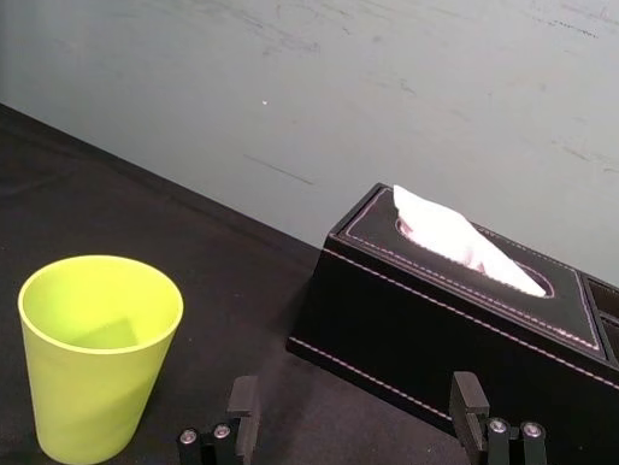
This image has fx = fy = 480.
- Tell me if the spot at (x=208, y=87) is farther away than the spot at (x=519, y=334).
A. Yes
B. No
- A
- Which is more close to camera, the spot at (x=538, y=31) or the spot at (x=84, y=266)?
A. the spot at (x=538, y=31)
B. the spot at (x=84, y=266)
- B
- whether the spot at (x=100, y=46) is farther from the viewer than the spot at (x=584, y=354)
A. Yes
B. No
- A
